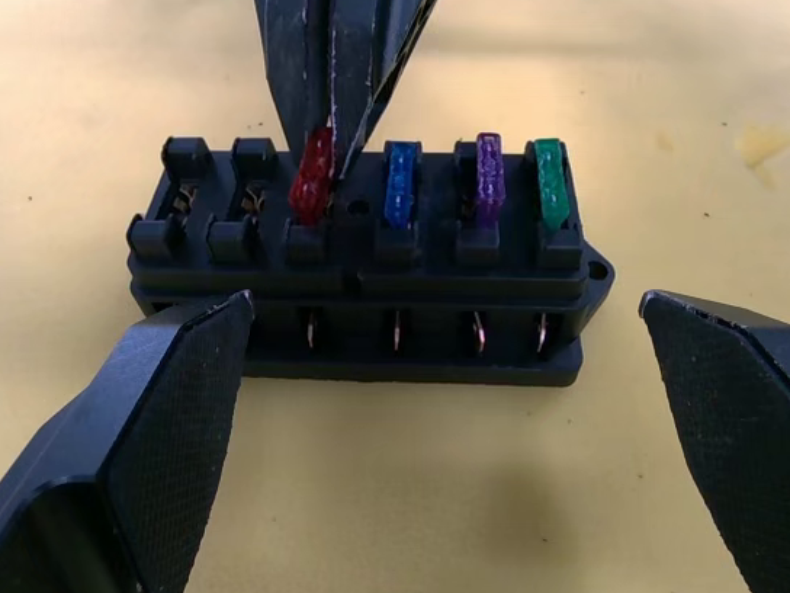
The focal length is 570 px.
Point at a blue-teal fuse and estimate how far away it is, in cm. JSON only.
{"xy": [402, 153], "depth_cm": 12.1}
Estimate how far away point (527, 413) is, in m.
0.127
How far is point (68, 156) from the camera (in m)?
0.172
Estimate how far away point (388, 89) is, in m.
0.111
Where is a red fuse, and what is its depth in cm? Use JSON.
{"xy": [310, 194], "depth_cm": 11.0}
